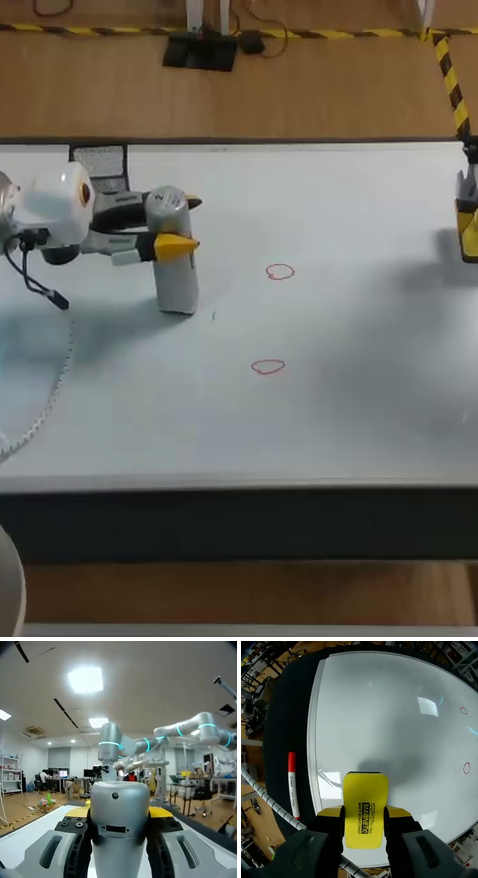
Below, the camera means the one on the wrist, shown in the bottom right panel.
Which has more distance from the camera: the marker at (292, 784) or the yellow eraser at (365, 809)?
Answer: the marker
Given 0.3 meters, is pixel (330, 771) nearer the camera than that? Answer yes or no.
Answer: yes
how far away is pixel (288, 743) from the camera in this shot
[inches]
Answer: 6.9 inches
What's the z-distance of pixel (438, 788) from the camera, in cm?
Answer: 16.1 centimeters
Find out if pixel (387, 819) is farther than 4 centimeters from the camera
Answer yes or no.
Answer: yes
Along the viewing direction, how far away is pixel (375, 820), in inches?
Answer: 3.7 inches
